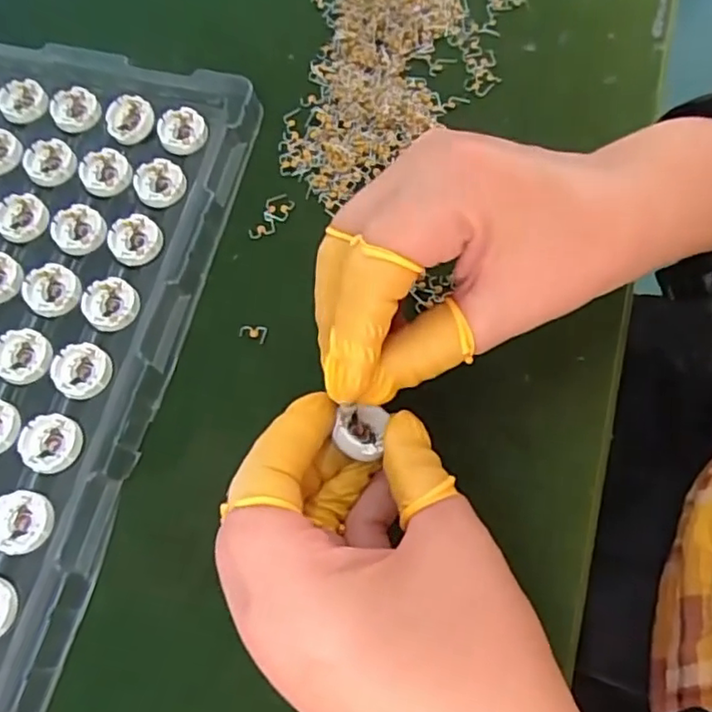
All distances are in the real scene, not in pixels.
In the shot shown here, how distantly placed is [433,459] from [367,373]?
0.118 feet

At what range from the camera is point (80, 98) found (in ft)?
1.028

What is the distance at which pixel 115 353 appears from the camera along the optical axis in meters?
0.269

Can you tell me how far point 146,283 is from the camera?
278mm

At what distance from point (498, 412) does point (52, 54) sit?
11.04 inches

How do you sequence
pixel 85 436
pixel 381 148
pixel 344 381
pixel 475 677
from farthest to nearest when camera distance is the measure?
pixel 381 148 > pixel 85 436 > pixel 344 381 > pixel 475 677

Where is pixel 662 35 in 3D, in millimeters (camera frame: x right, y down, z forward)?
(159, -166, 327)

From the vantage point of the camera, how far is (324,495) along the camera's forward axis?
0.713 feet

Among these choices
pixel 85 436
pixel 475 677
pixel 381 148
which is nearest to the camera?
pixel 475 677

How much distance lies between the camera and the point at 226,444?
0.867 feet

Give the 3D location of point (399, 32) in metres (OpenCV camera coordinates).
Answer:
(0.022, -0.166, 0.324)

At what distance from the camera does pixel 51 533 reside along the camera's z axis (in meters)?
0.242

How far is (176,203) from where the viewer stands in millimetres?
293

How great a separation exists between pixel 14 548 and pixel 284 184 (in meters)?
0.192

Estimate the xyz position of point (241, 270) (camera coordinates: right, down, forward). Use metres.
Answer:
(-0.052, -0.039, 0.288)

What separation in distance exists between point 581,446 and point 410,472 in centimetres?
9.5

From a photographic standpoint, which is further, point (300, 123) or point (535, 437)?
point (300, 123)

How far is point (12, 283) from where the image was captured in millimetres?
279

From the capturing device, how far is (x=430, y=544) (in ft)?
0.576

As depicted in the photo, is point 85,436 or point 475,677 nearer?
point 475,677

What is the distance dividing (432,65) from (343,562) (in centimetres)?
26.4

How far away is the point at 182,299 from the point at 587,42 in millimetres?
247

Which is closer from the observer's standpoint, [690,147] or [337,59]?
[690,147]
